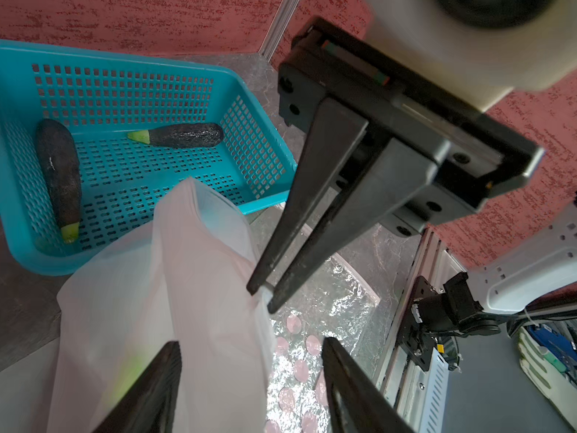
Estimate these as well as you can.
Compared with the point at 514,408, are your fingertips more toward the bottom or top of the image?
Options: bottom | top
top
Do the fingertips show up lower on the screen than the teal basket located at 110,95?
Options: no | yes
yes
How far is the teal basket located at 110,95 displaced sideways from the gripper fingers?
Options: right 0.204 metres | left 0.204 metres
left 0.204 metres
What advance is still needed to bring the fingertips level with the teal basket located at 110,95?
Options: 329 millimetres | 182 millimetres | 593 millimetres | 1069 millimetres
329 millimetres
